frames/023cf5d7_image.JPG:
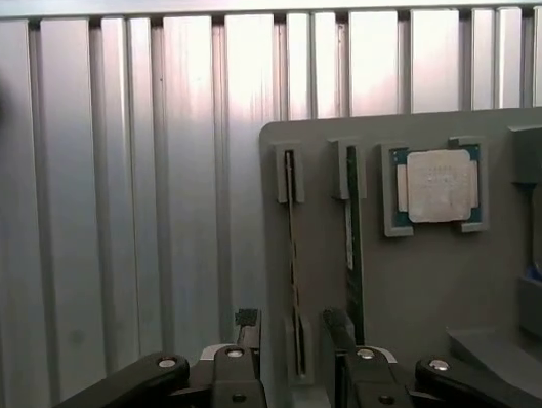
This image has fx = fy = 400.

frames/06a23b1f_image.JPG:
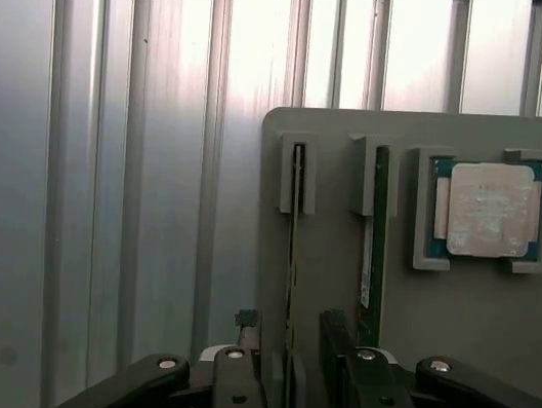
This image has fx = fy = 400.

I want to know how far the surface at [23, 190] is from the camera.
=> ~203 millimetres
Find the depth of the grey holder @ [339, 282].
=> ~203 millimetres
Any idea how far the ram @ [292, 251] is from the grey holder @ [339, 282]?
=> ~30 millimetres
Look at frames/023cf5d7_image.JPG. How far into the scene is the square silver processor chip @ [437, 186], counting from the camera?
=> ~246 millimetres
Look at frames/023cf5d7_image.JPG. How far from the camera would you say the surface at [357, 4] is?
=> ~257 millimetres
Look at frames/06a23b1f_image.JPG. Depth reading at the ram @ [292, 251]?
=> ~197 millimetres
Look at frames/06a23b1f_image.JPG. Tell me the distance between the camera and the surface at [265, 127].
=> ~200 millimetres
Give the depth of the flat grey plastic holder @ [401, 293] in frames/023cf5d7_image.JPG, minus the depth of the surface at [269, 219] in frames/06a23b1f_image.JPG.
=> 61 millimetres
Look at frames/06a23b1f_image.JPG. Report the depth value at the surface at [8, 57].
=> ~198 millimetres
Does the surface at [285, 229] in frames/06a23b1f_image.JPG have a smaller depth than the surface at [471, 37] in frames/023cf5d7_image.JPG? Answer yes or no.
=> yes
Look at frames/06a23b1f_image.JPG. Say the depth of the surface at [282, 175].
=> ~186 millimetres
